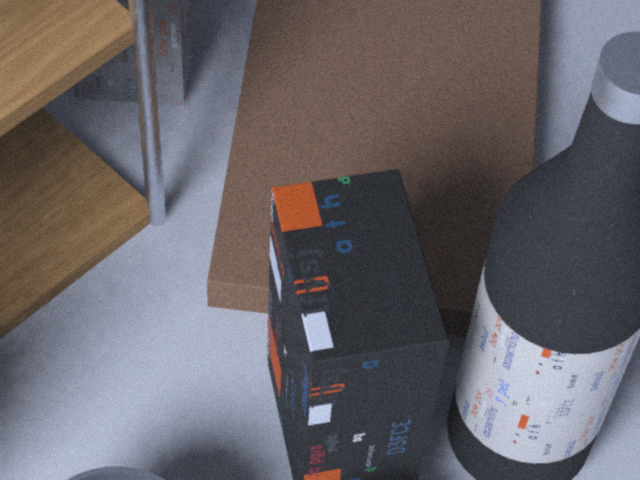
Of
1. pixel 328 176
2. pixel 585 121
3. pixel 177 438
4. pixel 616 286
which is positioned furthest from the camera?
pixel 328 176

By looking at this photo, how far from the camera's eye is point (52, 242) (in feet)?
2.862

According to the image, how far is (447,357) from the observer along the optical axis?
0.856 meters

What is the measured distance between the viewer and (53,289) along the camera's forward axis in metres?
0.859

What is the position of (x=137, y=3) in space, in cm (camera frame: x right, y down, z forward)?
(-8.4, -10.9, 73.7)

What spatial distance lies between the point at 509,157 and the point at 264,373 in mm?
187

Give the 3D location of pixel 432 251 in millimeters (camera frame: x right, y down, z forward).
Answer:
(61, 6, 860)

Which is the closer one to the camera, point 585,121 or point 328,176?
point 585,121

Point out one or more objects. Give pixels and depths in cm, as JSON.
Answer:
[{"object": "box", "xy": [352, 329], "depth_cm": 67.6}]

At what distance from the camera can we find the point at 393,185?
718mm

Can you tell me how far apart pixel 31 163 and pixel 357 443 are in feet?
0.908

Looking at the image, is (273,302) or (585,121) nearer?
(585,121)

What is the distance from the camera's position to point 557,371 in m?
0.702

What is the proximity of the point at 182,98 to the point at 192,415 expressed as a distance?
0.666 ft

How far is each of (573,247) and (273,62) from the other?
1.082 ft

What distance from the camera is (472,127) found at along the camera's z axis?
35.71 inches

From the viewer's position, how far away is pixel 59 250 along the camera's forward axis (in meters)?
0.870

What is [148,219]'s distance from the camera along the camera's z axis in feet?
2.919
